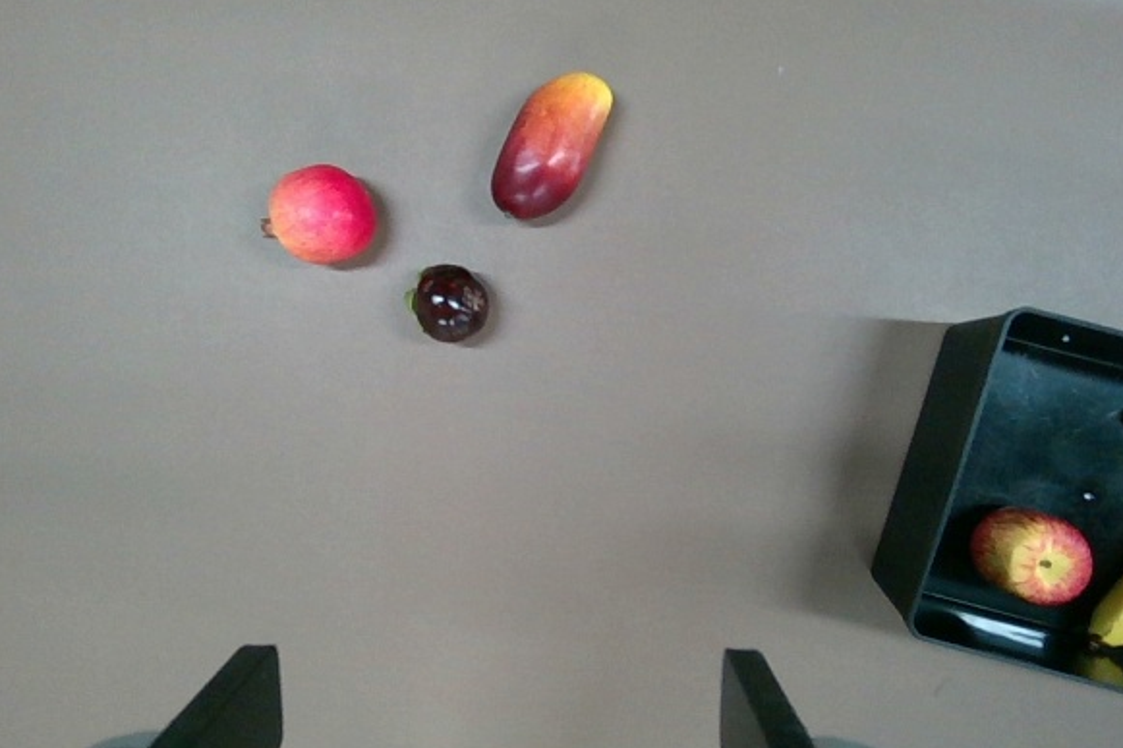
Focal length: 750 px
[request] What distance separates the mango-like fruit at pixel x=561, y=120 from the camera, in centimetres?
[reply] 54.9cm
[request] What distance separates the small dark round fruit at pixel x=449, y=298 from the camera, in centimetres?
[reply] 57.0cm
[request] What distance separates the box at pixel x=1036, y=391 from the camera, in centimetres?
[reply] 59.9cm
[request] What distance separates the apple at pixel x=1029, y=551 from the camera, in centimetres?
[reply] 54.8cm
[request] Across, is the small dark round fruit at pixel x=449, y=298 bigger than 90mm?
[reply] No
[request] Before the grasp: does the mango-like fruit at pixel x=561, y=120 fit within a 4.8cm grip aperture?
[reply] No
